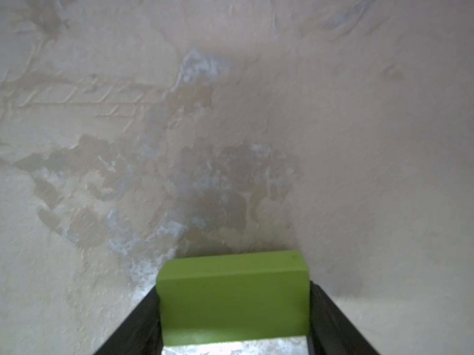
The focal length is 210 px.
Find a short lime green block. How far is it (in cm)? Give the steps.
Pixel: (232, 297)
Opposite edges: (159, 303), (309, 291)
Size in the image = sqrt((309 - 159)^2 + (303 - 291)^2) = 150 px
True size: about 6.0 cm
Depth = focal length * true size / size in the image = 210 * 6.0 / 150 = 8.4 cm
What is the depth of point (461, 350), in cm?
10.6
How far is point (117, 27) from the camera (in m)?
0.095
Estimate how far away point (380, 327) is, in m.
0.105
